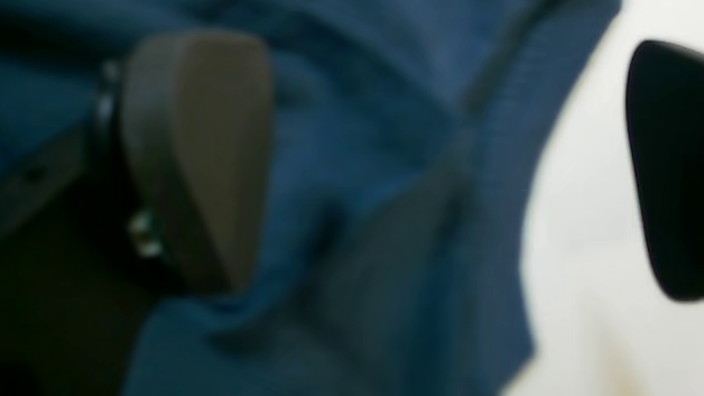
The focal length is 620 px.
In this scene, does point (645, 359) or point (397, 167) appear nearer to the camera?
point (397, 167)

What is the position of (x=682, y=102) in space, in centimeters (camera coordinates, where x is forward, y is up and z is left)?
(7.5, 1.2, -4.4)

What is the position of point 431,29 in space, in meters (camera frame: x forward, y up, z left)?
(0.181, 0.051, -0.024)

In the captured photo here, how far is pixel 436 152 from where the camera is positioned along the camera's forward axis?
7.30 inches

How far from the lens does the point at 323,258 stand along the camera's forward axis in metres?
0.189

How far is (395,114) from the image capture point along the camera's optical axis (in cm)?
18.0

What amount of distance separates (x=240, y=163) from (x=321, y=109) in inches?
3.69

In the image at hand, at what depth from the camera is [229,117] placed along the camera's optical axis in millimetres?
85

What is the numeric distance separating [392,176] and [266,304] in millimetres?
52

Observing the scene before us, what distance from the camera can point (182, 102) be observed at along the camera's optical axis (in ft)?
0.236

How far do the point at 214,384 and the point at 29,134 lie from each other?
86 millimetres

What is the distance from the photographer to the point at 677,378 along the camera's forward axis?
256 mm

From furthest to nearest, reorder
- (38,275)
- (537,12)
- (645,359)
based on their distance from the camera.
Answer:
(645,359) → (537,12) → (38,275)

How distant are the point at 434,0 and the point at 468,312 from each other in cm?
10.4

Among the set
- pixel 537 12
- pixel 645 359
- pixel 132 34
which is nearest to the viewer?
pixel 132 34

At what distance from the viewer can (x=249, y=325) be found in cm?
19.1

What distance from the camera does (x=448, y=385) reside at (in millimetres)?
212

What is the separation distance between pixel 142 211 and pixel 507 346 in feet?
0.570

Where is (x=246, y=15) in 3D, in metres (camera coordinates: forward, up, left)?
(0.168, 0.050, 0.028)

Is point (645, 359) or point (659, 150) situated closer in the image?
point (659, 150)

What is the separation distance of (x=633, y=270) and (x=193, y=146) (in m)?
0.213

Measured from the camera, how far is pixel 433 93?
17.9 centimetres

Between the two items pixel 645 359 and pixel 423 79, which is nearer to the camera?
pixel 423 79
